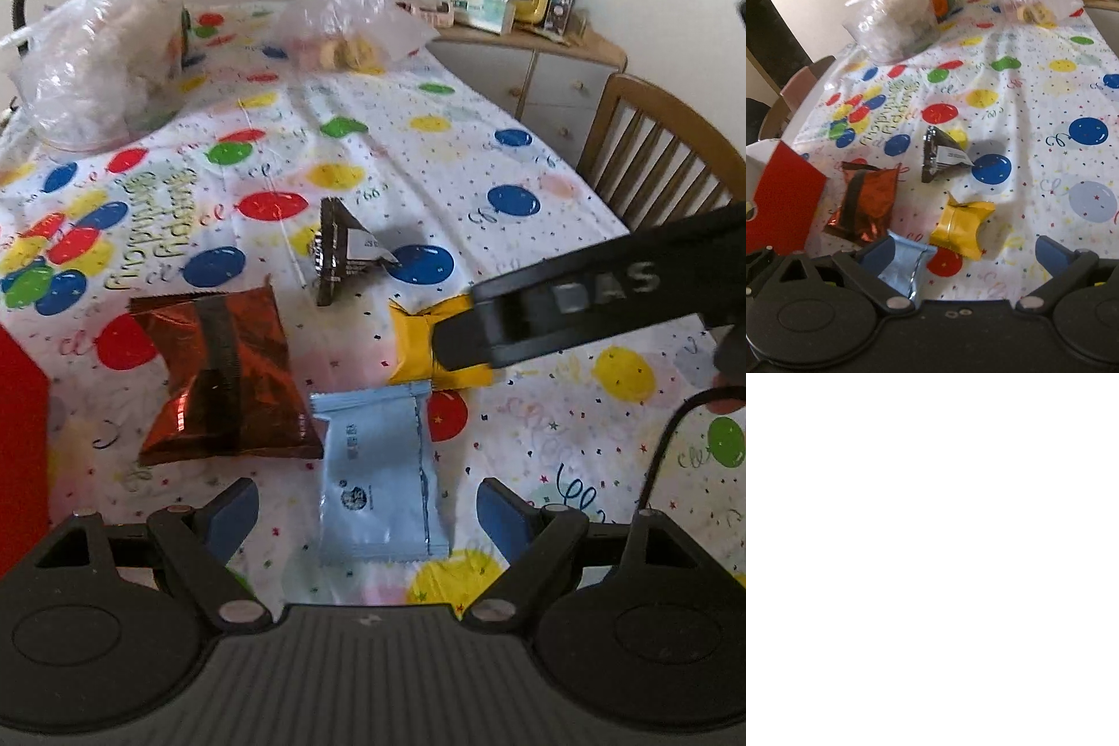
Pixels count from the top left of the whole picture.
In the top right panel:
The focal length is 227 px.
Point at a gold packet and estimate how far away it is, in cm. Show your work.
Pixel: (962, 225)
Edge pixels: (954, 251), (968, 202)
Span in the image = √((968 − 954)² + (251 − 202)²) = 51 px
Physical span ≈ 4.9 cm
Distance from the camera = focal length × physical span ÷ span in the image = 227 × 4.9 ÷ 51 = 21.8 cm
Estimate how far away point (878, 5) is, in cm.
32.7
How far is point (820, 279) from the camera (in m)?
0.059
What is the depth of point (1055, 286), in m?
0.063
